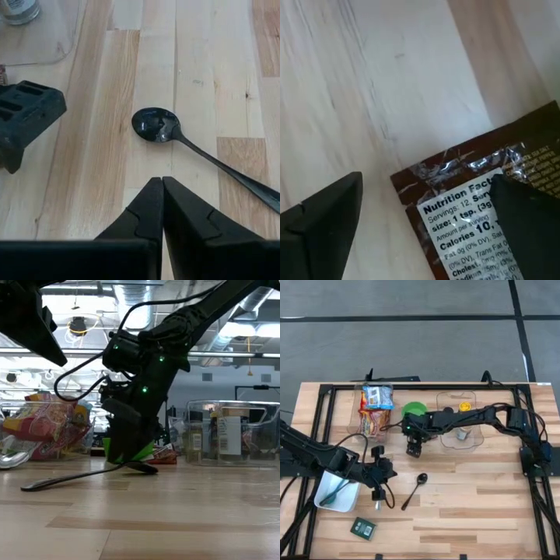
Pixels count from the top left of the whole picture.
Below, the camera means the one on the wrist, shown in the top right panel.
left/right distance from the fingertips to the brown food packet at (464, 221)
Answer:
0.5 inches right.
